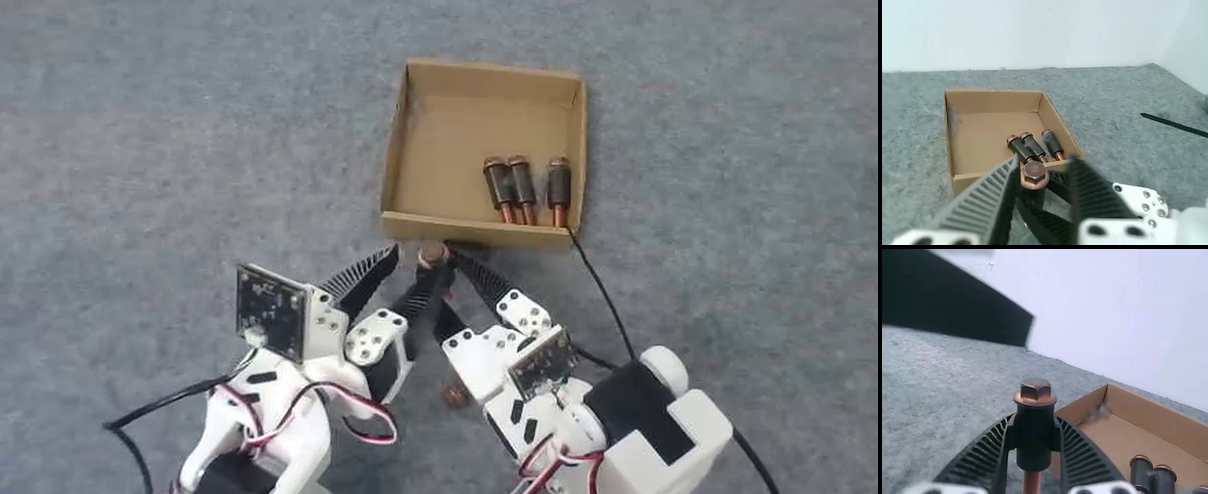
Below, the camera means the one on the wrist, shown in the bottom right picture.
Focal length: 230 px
When you look at this photo, can you tell me which of the two, the surface at (969, 367) or the copper hex-head bolt near (1034, 391), is positioned farther away from the camera that took it?
the surface at (969, 367)
Distance of the surface at (1168, 329) from the lens?
15.3 inches
how far between the surface at (1066, 317) and the copper hex-head bolt near (1034, 391)
15.9 inches
